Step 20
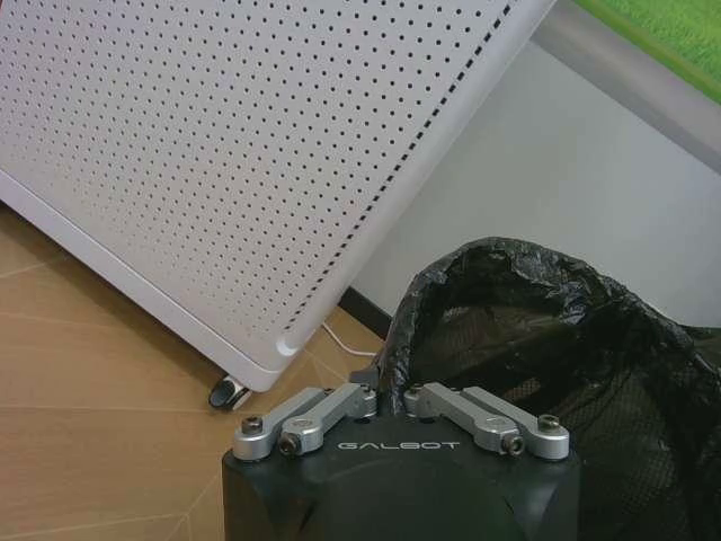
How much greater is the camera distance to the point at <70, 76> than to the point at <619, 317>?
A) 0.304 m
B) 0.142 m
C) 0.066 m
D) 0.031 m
A
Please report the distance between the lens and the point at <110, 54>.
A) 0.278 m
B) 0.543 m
B
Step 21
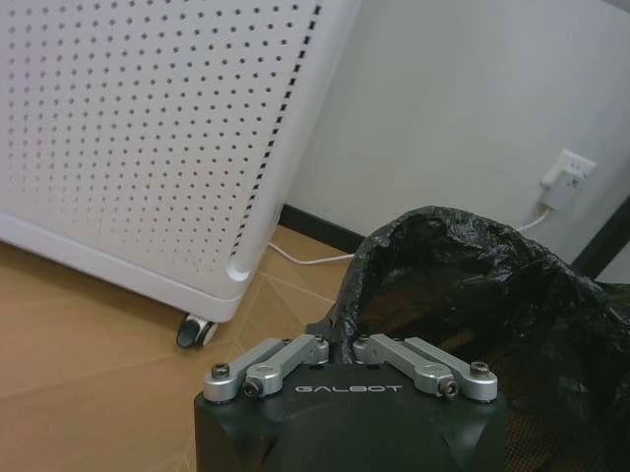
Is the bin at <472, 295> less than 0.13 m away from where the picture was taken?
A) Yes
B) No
B
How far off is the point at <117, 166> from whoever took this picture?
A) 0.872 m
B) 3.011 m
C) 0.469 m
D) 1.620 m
C
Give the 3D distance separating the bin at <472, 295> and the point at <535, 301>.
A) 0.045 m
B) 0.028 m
A
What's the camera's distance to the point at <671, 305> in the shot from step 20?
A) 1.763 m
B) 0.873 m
B
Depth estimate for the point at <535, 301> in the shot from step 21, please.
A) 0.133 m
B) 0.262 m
B
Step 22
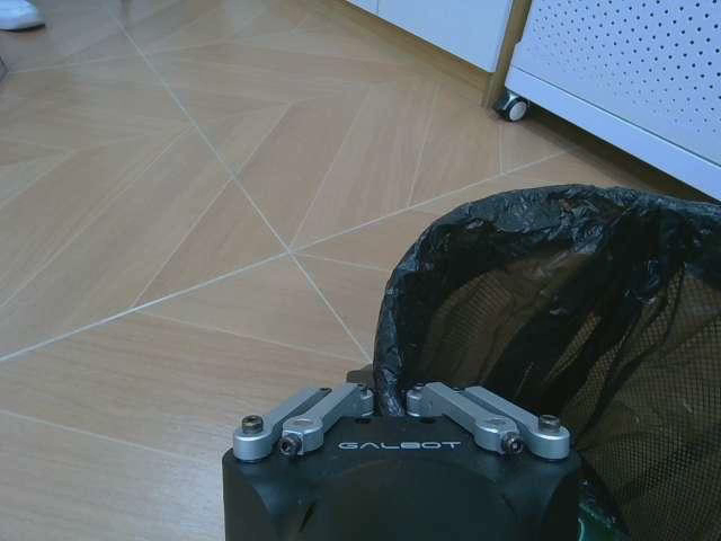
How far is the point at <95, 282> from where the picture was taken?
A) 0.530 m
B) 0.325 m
A
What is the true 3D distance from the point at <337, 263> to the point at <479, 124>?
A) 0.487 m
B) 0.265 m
A
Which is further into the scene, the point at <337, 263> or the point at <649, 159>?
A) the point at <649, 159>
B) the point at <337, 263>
A
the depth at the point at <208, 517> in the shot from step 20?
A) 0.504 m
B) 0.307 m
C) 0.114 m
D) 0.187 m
A
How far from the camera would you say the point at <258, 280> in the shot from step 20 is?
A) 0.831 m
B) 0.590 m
B
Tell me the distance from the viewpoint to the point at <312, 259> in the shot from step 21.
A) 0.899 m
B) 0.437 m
A
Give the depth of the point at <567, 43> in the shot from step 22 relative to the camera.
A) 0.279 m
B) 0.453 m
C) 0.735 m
C
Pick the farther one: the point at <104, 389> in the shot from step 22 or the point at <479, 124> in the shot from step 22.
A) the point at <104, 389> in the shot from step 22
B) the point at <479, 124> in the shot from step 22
B
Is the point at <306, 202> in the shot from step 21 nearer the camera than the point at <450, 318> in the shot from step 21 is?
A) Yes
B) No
B
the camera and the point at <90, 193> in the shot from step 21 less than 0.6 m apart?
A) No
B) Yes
B
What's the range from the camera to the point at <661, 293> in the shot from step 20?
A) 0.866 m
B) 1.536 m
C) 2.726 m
A
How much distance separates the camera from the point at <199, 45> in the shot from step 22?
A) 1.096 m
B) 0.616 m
A
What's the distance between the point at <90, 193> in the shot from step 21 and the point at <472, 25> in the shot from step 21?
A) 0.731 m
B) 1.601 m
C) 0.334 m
A
